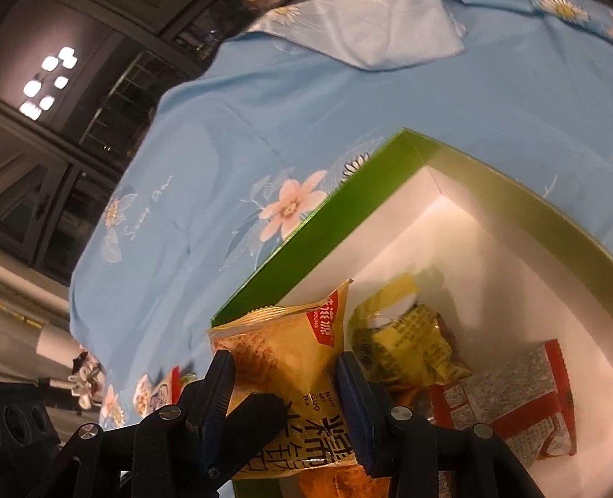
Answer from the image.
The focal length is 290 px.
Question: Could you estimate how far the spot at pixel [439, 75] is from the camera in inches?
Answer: 11.9 inches

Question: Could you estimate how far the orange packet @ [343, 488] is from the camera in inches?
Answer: 3.7 inches

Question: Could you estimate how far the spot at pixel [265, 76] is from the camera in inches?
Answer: 17.1 inches

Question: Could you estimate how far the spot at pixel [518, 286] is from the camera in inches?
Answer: 5.3 inches

